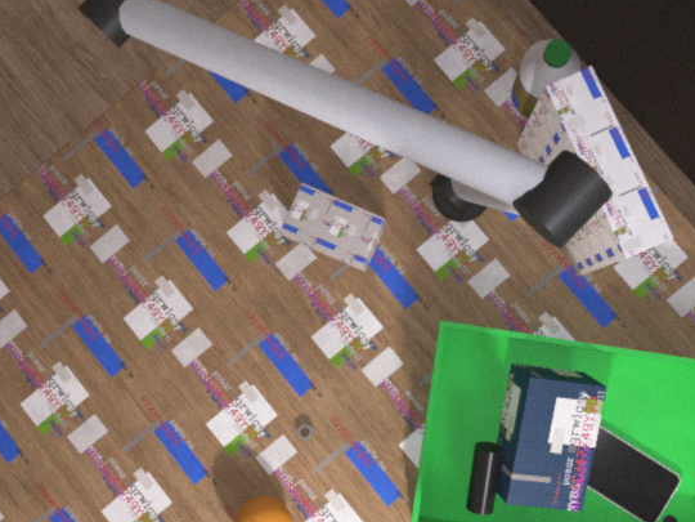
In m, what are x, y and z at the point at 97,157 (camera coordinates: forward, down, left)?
(1.381, -0.142, 0.346)

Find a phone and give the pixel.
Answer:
[631,478]

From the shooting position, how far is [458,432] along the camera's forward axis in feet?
4.309

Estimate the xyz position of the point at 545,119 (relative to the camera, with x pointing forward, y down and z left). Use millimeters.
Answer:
(1091, -154, -215)

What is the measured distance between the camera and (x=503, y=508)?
1302mm

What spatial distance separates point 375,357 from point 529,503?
0.890 ft

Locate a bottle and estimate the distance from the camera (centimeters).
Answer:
(541, 72), 116.4 centimeters

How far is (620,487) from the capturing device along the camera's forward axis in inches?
50.59

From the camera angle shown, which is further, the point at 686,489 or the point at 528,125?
the point at 686,489

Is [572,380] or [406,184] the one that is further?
[406,184]

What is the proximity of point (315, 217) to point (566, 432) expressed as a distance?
16.06 inches

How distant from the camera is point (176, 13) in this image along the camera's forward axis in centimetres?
101.6

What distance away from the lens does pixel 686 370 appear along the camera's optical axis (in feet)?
4.257

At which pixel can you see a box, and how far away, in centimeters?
[548, 437], 121.2 centimeters

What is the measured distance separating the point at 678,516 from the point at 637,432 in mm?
116

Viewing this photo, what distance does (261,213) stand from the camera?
135.7cm

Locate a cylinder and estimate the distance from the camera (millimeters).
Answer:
(484, 477), 1239 millimeters

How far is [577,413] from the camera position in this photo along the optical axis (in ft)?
3.982

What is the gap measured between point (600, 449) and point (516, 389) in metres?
0.156

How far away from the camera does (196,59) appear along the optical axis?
1.007 m
